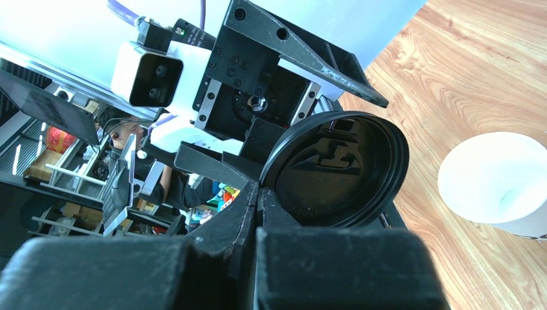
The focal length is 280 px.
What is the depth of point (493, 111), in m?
0.38
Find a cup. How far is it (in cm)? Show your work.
Location: (493, 171)
Edges: (492, 132), (492, 225)
Apparent span = 225 - 132 = 93 px
Physical span ≈ 8.7 cm
Depth = focal length · physical span / apparent span = 280 · 8.7 / 93 = 26.2 cm
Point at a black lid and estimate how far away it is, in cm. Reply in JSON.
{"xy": [337, 166], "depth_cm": 16.5}
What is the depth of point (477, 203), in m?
0.28
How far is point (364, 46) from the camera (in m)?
0.70
